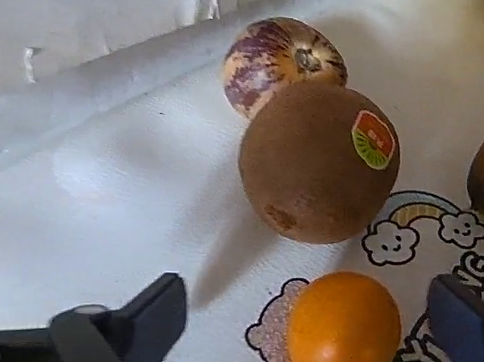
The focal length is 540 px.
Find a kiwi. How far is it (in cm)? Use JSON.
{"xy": [318, 163], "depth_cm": 17.3}
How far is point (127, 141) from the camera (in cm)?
22.1
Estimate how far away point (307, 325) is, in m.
0.147
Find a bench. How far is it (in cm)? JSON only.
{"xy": [9, 231], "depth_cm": 17.5}
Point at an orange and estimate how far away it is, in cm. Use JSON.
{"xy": [344, 330], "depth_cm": 14.5}
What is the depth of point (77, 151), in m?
0.211
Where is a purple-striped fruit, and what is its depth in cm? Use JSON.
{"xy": [284, 66], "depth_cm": 22.0}
